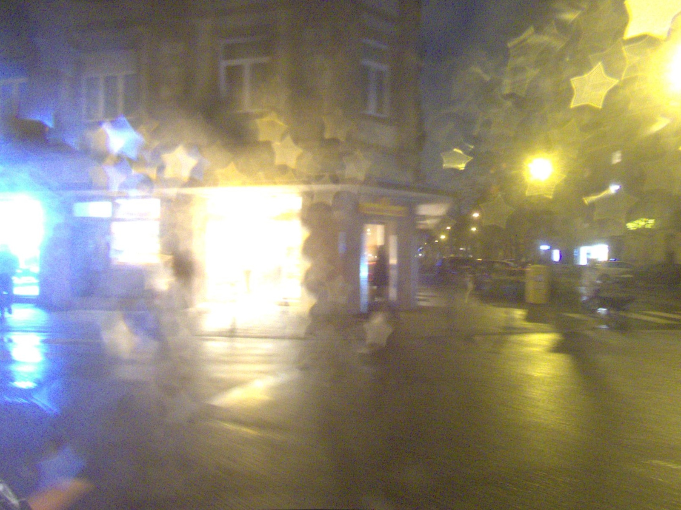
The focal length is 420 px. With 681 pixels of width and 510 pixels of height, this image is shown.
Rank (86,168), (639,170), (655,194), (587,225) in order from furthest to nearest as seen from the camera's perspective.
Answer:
(587,225)
(639,170)
(655,194)
(86,168)

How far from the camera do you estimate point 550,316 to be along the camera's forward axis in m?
12.0

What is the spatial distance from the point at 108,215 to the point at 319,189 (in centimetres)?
806

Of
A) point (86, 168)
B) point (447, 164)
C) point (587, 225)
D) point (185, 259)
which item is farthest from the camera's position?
point (587, 225)

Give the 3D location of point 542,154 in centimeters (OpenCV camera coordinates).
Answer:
(718, -347, 1553)

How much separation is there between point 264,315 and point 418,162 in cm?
611

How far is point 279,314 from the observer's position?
406 inches

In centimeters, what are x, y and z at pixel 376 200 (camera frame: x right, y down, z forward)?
(93, -136, 1100)

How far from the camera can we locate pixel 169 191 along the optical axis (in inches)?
400

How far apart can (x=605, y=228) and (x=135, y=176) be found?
48.3m

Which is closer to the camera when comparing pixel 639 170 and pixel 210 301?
pixel 210 301

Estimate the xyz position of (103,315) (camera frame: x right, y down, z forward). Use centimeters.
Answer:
(-599, 148, 1043)

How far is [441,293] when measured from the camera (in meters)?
18.0

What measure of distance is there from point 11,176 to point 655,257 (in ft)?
143

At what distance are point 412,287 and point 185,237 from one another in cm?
623

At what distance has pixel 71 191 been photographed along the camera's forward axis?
10.4 m

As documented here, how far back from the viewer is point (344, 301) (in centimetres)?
1036

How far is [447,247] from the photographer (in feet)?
76.0

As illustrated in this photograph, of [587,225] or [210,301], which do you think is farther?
[587,225]

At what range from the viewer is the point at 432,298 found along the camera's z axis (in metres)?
15.9

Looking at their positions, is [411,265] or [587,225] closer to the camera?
[411,265]

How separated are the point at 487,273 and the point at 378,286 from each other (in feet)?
36.2

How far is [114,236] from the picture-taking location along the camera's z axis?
11.5 metres
